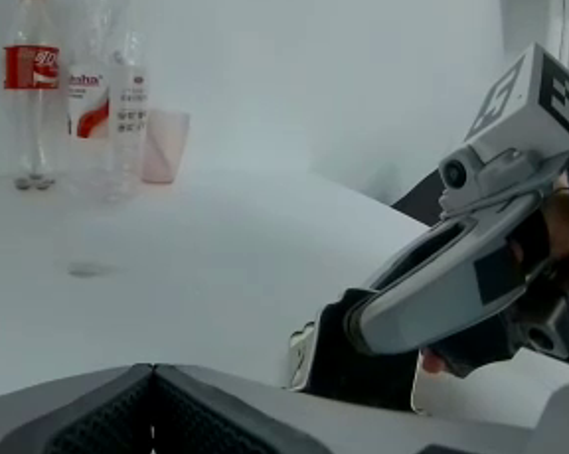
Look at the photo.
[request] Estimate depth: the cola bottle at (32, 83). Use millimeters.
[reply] About 205mm.
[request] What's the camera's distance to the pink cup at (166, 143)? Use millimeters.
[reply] About 366mm.
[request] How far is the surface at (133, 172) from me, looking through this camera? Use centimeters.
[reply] About 31.0cm.
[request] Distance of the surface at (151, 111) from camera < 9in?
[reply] No.
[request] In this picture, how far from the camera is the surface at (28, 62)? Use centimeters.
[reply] About 19.4cm.
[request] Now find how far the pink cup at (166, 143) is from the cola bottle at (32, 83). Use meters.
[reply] About 0.187m.
